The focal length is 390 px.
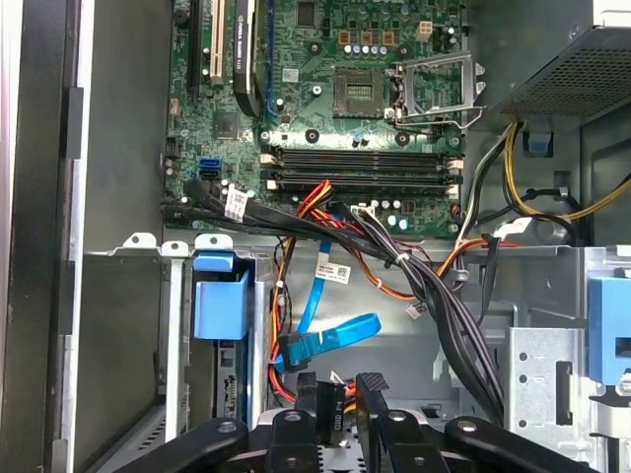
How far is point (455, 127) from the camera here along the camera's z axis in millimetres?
322

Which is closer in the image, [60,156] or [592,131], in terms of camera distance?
[60,156]

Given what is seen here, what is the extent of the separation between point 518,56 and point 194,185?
9.06 inches

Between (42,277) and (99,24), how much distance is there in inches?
5.05

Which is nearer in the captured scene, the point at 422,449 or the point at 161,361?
the point at 422,449

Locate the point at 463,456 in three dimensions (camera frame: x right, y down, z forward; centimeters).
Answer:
(4.1, 5.9, 10.6)

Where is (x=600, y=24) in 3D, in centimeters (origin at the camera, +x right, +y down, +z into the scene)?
(13.8, -10.4, 18.5)

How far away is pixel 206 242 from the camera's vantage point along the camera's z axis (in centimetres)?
17.8

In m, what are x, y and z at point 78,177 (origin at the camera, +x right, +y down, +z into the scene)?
(-0.103, -0.028, 0.170)

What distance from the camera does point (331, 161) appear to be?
0.314 m

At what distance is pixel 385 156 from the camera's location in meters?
0.316

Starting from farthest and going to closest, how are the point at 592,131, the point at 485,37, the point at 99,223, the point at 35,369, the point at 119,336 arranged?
1. the point at 592,131
2. the point at 485,37
3. the point at 119,336
4. the point at 99,223
5. the point at 35,369

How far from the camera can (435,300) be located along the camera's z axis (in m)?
0.244

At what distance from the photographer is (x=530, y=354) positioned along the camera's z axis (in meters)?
0.174

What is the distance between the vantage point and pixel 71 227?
16.8 cm

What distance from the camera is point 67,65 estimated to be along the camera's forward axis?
167 mm

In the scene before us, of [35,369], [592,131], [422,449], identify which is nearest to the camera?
[422,449]

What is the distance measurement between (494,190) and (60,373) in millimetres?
324

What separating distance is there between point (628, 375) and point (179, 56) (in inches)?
14.31

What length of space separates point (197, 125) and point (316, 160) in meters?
0.103

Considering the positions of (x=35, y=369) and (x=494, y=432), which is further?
(x=35, y=369)

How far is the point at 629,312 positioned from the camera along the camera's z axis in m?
0.166

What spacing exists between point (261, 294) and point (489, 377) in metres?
0.133
